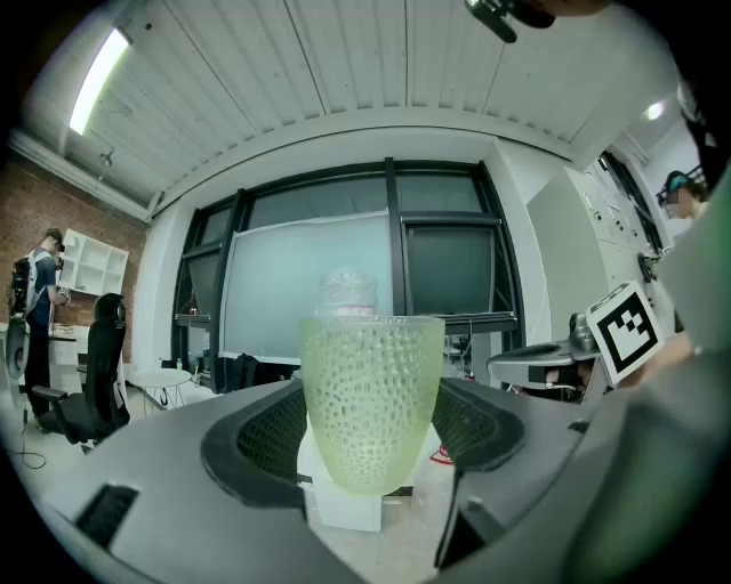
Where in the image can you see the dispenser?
[344, 507]

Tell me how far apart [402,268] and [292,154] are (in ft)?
4.88

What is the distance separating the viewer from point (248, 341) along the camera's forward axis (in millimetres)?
1328

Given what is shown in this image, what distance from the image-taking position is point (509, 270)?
1.08 metres

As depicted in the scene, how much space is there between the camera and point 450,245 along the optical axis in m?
1.29

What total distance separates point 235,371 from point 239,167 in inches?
77.65

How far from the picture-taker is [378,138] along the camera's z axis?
3.908 feet

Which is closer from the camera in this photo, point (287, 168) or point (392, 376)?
point (392, 376)

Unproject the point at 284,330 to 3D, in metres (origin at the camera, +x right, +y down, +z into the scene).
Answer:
(-0.666, 0.302, 1.298)

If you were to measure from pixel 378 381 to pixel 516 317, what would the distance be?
4.755 ft

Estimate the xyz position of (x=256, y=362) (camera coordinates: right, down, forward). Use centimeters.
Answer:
(-85.7, 53.6, 114.6)

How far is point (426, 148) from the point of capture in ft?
4.09

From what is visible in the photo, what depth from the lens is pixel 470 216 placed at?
117.2 cm

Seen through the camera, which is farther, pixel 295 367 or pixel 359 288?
pixel 295 367

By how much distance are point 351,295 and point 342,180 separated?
147.9 centimetres

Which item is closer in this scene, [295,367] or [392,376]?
[392,376]

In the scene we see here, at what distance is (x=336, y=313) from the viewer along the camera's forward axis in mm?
644

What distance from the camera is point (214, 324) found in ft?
4.24
